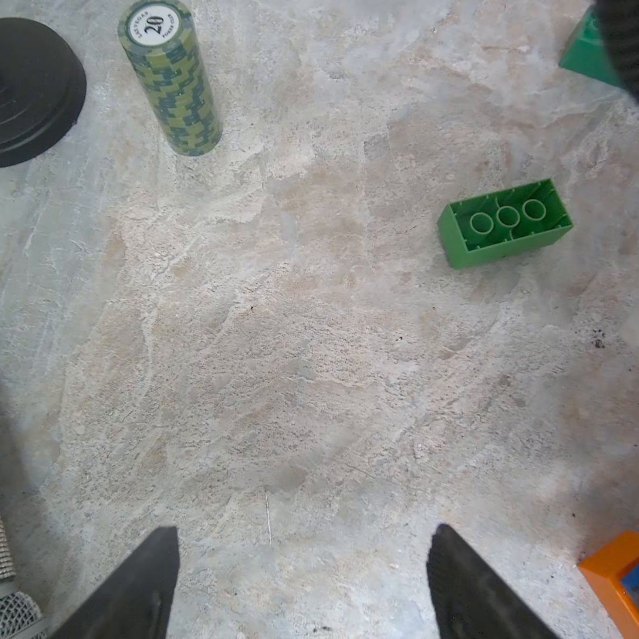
Which of the lime-green brick at (x=496, y=224) or the small orange brick at (x=610, y=564) does not have the other one to its left, from the camera's view?
Answer:
the lime-green brick
Once the picture is rotated 180 degrees, which would have the smaller top-origin y pixel value, the lime-green brick at (x=496, y=224) or the small orange brick at (x=610, y=564)?
Answer:
the small orange brick
Is the small orange brick at (x=610, y=564) the wrong answer to 'which is more to the left in this image, the small orange brick at (x=610, y=564) or the lime-green brick at (x=496, y=224)?'
Answer:
yes
